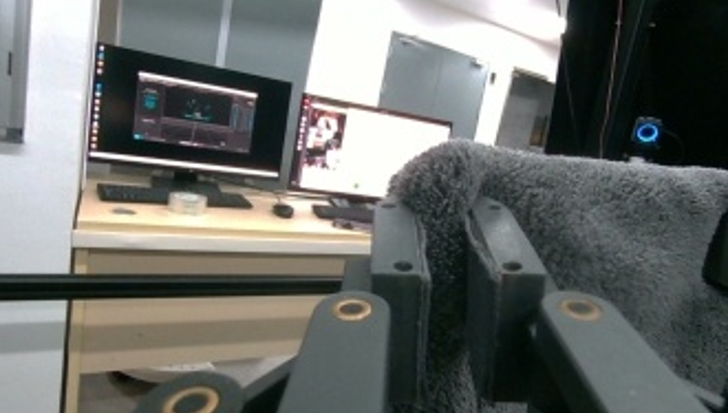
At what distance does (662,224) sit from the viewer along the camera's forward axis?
0.152 meters

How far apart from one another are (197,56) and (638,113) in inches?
59.40

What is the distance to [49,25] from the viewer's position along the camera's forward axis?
1.036 m

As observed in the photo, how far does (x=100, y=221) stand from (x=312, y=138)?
782mm

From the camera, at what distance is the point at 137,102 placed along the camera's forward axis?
1515 mm

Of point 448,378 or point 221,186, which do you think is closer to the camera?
point 448,378

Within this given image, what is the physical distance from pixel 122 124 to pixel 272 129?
46.8cm

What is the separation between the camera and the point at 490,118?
5237mm

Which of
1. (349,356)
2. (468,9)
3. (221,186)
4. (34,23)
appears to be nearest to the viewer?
(349,356)

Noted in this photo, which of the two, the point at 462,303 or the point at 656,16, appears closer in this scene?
the point at 462,303

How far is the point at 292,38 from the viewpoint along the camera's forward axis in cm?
186.7

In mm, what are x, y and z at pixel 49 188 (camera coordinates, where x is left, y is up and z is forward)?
(701, 39, 1101)

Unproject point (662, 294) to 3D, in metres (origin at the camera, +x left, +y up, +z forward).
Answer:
(-0.099, -0.029, 0.152)

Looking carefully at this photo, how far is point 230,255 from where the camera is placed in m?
1.317

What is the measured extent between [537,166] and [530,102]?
18.898ft

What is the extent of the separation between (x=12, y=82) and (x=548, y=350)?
123.8cm

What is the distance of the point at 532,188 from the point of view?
123 mm

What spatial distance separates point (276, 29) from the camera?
6.012ft

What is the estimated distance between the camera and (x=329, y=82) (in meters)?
4.351

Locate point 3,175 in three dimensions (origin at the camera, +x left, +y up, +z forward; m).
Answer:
(0.767, 0.066, 1.054)

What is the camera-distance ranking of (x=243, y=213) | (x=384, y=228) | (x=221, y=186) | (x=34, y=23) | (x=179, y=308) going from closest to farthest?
(x=384, y=228)
(x=34, y=23)
(x=179, y=308)
(x=243, y=213)
(x=221, y=186)

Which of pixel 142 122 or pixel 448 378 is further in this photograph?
pixel 142 122

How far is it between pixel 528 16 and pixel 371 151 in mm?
3813
